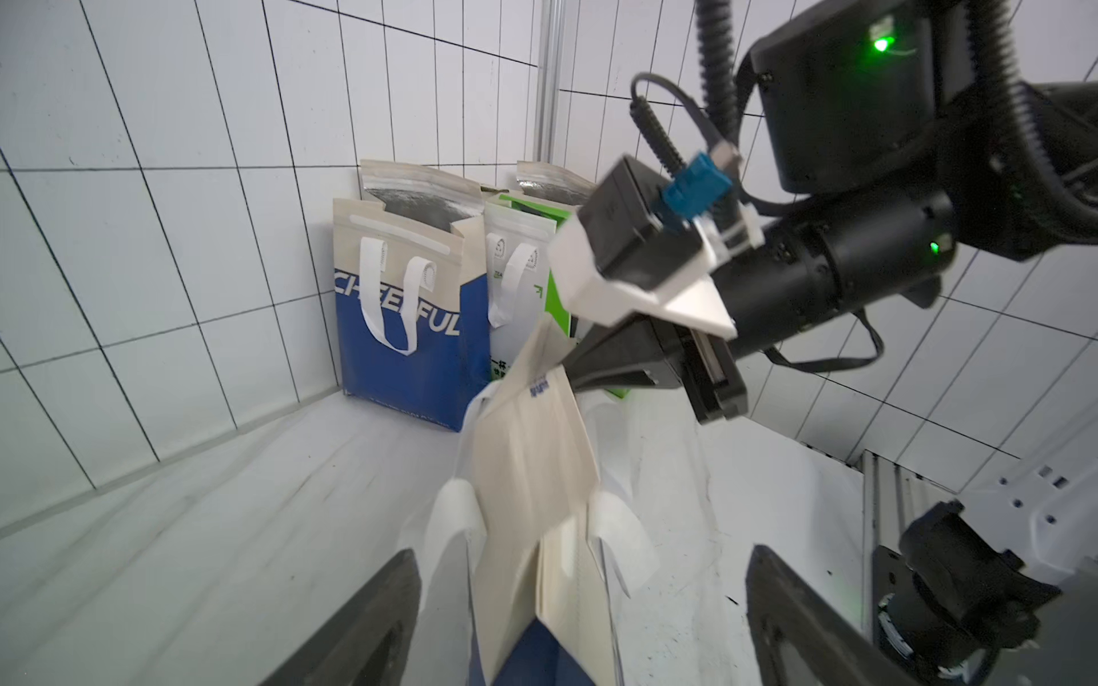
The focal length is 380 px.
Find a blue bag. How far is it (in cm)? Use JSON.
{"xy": [413, 332], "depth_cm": 47.8}
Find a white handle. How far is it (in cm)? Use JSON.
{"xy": [372, 246], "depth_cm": 46.3}
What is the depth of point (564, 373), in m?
0.219
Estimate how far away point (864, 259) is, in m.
0.172
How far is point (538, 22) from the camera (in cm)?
69.4
